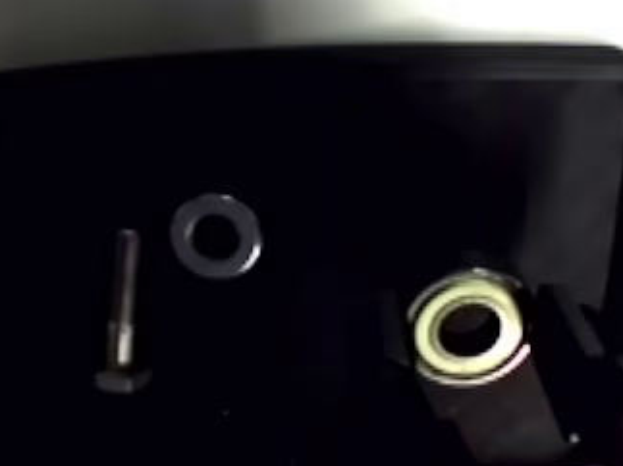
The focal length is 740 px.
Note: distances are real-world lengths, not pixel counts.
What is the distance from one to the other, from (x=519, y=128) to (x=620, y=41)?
0.118 feet

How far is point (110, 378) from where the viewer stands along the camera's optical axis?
0.193m

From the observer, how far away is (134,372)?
7.76 inches

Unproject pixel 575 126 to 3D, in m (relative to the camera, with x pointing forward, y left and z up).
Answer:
(0.177, -0.066, 0.027)

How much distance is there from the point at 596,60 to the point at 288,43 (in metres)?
0.075

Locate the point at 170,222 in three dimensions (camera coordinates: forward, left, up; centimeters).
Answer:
(18.8, 3.6, 0.3)

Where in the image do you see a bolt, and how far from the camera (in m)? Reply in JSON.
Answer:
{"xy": [124, 320], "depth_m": 0.192}

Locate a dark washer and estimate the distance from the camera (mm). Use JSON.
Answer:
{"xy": [216, 233], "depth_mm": 190}

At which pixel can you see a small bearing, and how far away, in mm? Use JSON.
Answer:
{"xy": [469, 324], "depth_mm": 182}

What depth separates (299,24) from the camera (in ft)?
0.570

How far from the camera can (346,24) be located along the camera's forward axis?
0.570 feet

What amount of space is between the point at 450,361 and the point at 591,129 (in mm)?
69

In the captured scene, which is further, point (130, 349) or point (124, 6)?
point (130, 349)

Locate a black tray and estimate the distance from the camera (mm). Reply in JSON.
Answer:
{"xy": [10, 162], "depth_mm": 182}

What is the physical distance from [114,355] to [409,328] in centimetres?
8.0

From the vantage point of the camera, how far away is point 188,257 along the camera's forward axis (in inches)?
7.54

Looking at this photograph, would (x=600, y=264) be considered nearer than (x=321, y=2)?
No

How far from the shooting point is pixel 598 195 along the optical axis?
0.185 m

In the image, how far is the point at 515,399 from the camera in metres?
0.215

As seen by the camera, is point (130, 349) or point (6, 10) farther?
point (130, 349)

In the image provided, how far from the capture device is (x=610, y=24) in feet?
0.562
